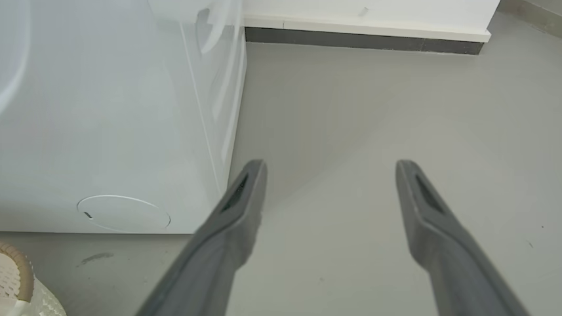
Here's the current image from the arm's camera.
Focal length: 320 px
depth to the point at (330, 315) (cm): 46.4
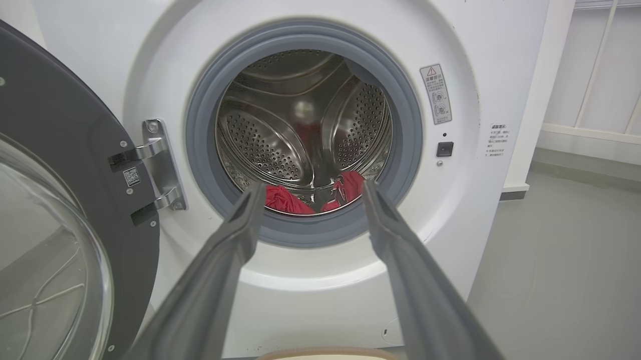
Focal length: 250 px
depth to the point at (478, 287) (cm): 69.3
